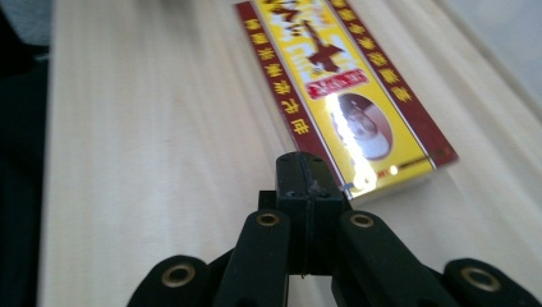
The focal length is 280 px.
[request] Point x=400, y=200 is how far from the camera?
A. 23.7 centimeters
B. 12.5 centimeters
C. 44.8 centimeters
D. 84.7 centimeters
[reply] B
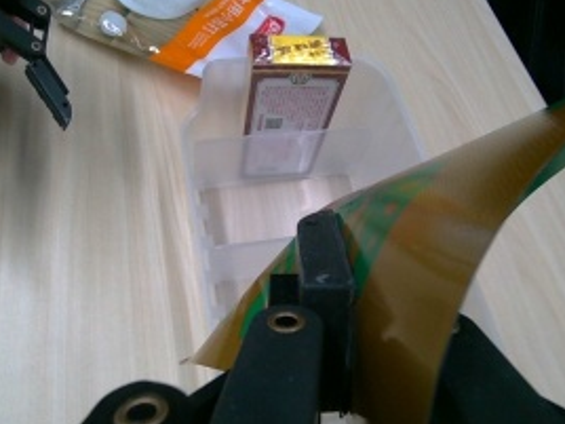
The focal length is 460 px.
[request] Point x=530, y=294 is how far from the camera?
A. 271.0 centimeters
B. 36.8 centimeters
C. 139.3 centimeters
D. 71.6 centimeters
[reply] B
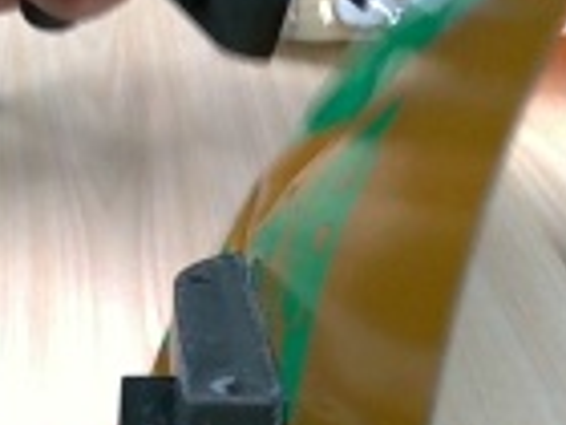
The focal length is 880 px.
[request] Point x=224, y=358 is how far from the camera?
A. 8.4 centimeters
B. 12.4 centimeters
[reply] A
